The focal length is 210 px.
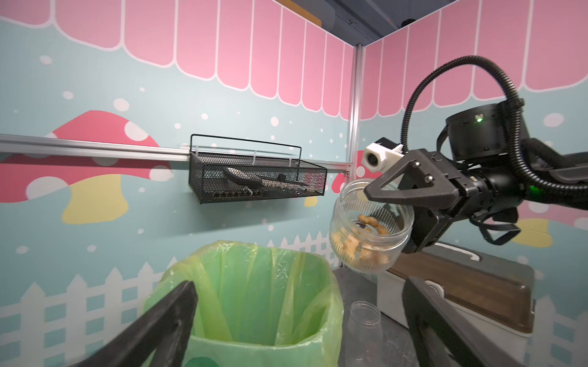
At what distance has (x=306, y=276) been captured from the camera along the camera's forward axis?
34.8 cm

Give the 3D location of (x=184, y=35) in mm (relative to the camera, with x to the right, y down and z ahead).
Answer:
(-298, -354, 544)

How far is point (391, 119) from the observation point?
83.0 centimetres

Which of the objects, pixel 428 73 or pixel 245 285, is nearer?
pixel 245 285

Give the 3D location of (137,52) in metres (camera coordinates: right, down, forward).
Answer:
(-0.379, -0.279, 0.487)

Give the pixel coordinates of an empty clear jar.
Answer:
[366, 321]

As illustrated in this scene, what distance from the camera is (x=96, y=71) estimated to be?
1.466ft

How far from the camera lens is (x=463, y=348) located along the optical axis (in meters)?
0.062

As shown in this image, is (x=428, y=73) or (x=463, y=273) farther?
(x=428, y=73)

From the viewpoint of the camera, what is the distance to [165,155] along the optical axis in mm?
504

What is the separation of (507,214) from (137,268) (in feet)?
2.329

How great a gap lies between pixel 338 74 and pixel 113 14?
0.758 meters

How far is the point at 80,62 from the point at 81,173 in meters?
0.219

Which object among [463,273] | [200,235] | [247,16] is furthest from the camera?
[247,16]

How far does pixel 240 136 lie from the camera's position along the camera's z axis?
0.654 metres

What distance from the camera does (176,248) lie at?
557mm

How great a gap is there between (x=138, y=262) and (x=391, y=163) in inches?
23.94

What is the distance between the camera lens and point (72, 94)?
0.426m
